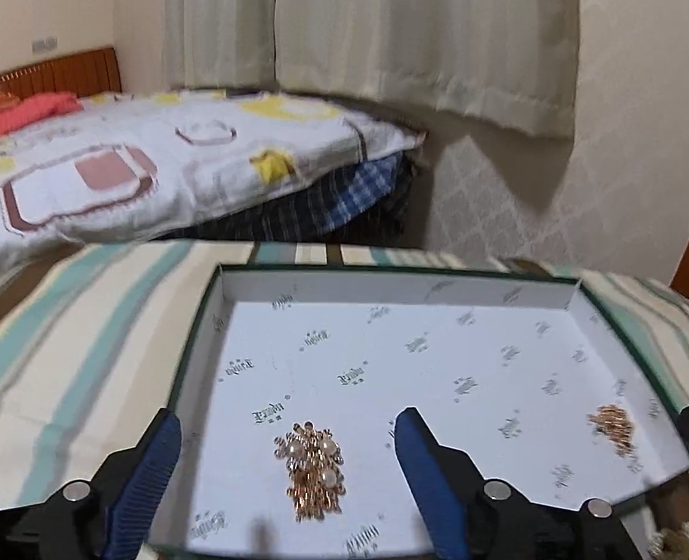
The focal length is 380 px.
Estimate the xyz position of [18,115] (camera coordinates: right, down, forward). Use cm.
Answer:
(-155.3, -89.7, 123.3)

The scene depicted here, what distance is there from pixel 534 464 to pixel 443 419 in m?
0.066

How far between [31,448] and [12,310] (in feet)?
0.604

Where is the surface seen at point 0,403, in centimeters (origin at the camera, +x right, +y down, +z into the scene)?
(-23.2, 7.9, 16.8)

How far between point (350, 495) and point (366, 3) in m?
0.974

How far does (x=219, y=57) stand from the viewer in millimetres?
1103

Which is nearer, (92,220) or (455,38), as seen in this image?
(92,220)

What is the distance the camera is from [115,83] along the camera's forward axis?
6.385ft

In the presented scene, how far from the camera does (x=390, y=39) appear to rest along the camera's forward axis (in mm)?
756

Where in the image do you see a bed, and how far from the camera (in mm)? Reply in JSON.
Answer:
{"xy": [92, 181], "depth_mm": 487}

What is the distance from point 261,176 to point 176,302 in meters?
0.405

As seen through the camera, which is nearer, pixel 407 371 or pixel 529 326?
pixel 407 371

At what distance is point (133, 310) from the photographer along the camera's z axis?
274mm

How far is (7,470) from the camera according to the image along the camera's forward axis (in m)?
0.132

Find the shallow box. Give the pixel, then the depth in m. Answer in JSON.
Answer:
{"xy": [221, 298], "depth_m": 0.286}

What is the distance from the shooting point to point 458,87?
2.617 ft

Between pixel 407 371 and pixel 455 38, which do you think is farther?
pixel 455 38

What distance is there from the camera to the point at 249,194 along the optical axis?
0.623m

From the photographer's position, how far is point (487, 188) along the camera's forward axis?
89.3 cm
